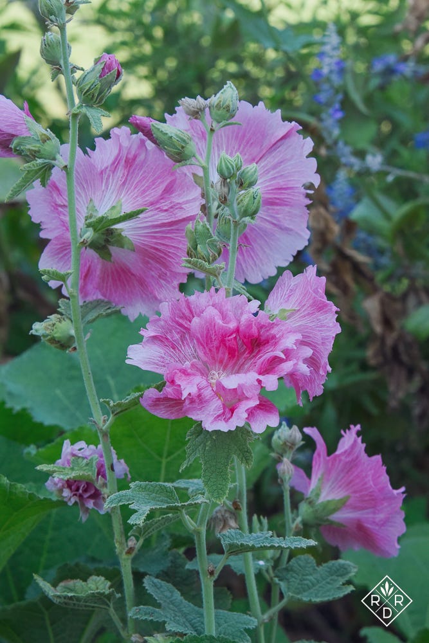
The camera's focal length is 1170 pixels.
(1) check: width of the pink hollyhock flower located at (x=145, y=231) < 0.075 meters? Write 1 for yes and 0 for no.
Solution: 0
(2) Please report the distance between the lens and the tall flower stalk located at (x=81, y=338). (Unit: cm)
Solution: 62.2
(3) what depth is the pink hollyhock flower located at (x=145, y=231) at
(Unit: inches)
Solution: 25.7
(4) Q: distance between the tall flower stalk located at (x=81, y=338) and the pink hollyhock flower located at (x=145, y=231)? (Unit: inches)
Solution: 2.9
